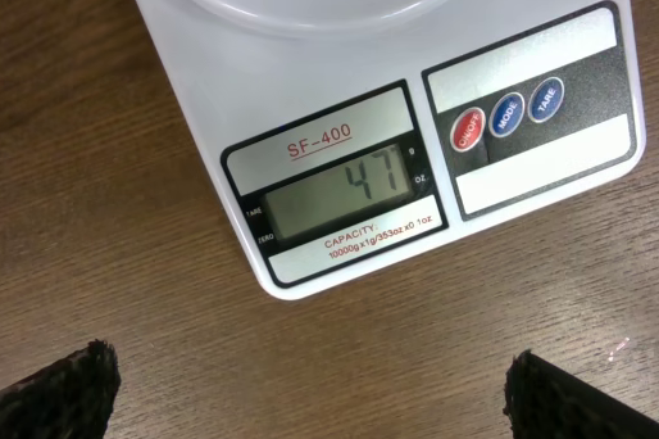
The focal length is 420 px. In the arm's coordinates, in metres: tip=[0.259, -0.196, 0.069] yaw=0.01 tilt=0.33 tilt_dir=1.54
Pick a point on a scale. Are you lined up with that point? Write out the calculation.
Scale: at (403, 116)
Spot straight below the gripper: (315, 293)
Error right in the image ≈ 0.031 m
Error up in the image ≈ 0.066 m
Image right, in the arm's axes = (cos(yaw), sin(yaw)) = (cos(0.01), sin(0.01)) = (1.000, 0.010)
Image up, in the arm's axes = (-sin(yaw), cos(yaw)) = (-0.010, 1.000)
Move = error right × image right + error up × image up = 0.031 × (1.000, 0.010) + 0.066 × (-0.010, 1.000) = (0.030, 0.066) m
Target = tip + move = (0.259, -0.196) + (0.030, 0.066) = (0.289, -0.130) m
Distance to move = √(0.030² + 0.066²) = 0.072 m
Lined up (within 0.02 m)? 0.072 ≥ 0.02, so no
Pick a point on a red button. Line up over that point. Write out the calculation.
Red button: at (468, 126)
Spot straight below the gripper: (315, 293)
Error right in the image ≈ 0.055 m
Error up in the image ≈ 0.062 m
Image right, in the arm's axes = (cos(yaw), sin(yaw)) = (cos(0.01), sin(0.01)) = (1.000, 0.010)
Image up, in the arm's axes = (-sin(yaw), cos(yaw)) = (-0.010, 1.000)
Move = error right × image right + error up × image up = 0.055 × (1.000, 0.010) + 0.062 × (-0.010, 1.000) = (0.054, 0.063) m
Target = tip + move = (0.259, -0.196) + (0.054, 0.063) = (0.313, -0.133) m
Distance to move = √(0.054² + 0.063²) = 0.083 m
Lined up before the move (within 0.02 m)? 0.083 ≥ 0.02, so no
